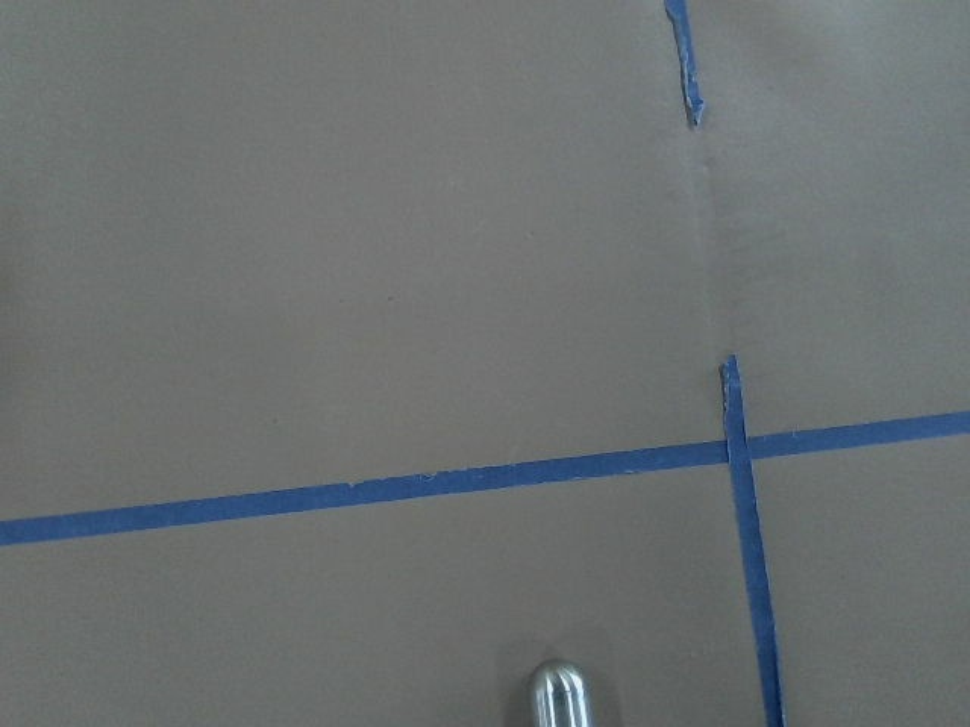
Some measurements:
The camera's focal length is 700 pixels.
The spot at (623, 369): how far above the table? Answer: 0.0 cm
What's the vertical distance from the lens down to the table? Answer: 30.3 cm
